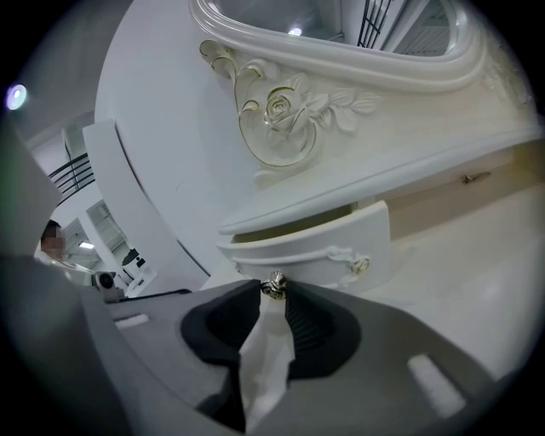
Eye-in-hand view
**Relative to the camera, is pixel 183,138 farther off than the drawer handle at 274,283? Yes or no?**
yes

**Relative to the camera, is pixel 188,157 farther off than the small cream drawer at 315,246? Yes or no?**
yes

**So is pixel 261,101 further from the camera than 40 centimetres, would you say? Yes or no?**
no

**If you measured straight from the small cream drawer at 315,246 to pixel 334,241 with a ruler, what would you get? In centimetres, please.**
about 1.5 centimetres

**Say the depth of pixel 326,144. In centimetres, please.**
about 16.6 centimetres

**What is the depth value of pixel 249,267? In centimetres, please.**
about 12.7 centimetres

